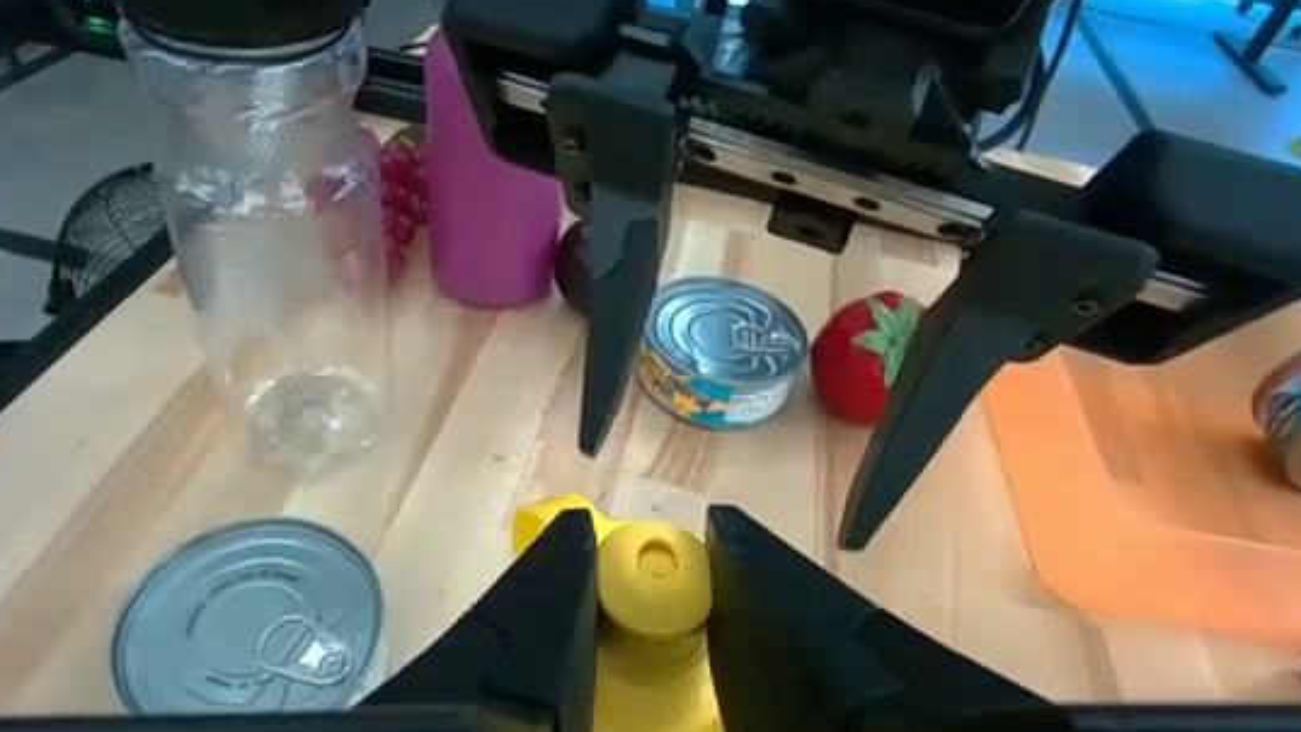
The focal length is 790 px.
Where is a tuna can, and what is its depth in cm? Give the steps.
Pixel: (250, 619)
Opposite edges: (120, 622), (381, 611)
Span in the image = √((381 - 120)² + (622 - 611)²) = 261 px
Actual span ≈ 8.4 cm
Depth = focal length · actual span / span in the image = 790 · 8.4 / 261 = 25.4 cm
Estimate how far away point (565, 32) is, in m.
0.166
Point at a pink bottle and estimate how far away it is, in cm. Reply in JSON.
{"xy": [493, 226], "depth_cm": 40.4}
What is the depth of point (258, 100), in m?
0.227
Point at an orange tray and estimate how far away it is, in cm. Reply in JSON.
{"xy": [1178, 536], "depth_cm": 29.9}
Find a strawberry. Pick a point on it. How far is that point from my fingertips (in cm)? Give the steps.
Where the fingertips would meet: pixel (665, 552), depth ≈ 10.9 cm
Strawberry: pixel (861, 347), depth ≈ 37.2 cm
Ahead = object depth - fingertip depth = 37.2 - 10.9 = 26.3 cm
Right of the fingertips ≈ 11.8 cm
Down from the fingertips ≈ -5.2 cm
Total distance = √(ahead² + right² + down²) = √(26.3² + 11.8² + (-5.2)²) = 29.3 cm
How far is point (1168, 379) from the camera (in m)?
0.467
